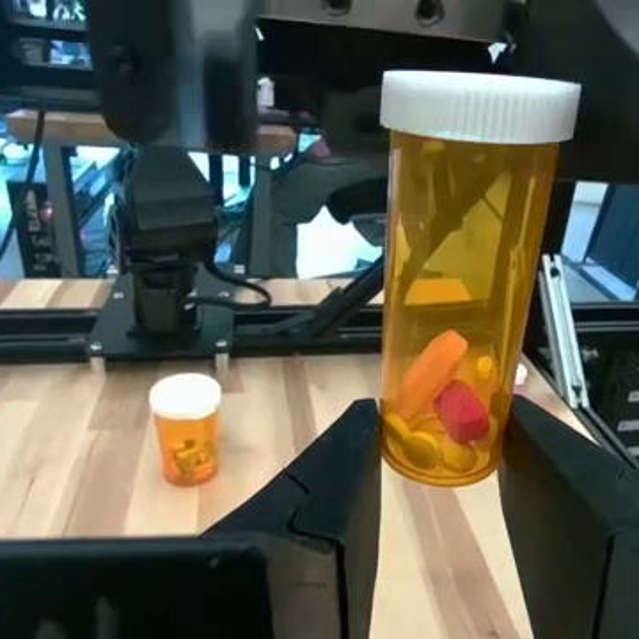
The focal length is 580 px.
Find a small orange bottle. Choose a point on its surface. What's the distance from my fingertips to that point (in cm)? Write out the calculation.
Where the fingertips would meet: at (433, 425), depth ~ 11.0 cm
Small orange bottle: at (185, 426), depth ~ 37.5 cm
Ahead = object depth - fingertip depth = 37.5 - 11.0 = 26.5 cm
Right of the fingertips ~ -13.8 cm
Down from the fingertips ~ 4.8 cm
Total distance = sqrt(ahead**2 + right**2 + down**2) = sqrt(26.5**2 + (-13.8)**2 + 4.8**2) = 30.3 cm
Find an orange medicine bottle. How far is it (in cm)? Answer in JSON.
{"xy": [462, 267], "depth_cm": 8.2}
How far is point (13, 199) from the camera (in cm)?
218.9
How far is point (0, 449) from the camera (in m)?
0.409
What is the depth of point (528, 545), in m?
0.084
